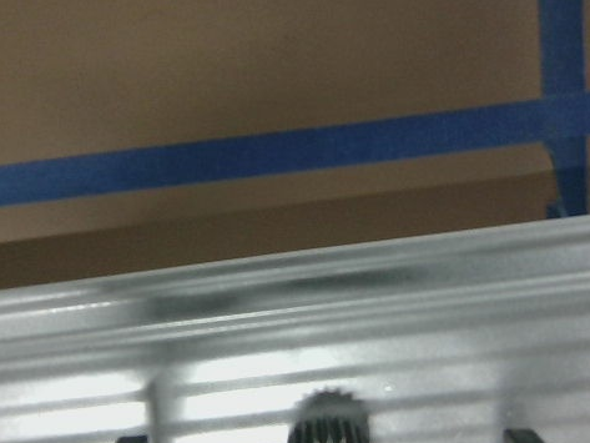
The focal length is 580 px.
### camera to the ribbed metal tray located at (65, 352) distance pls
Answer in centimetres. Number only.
14.4

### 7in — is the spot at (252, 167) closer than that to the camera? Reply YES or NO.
YES

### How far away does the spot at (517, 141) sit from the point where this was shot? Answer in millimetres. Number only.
137

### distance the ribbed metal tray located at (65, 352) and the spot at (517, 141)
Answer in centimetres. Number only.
12.2

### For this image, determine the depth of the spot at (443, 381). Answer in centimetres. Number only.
14.5

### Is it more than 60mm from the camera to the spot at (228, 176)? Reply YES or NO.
YES

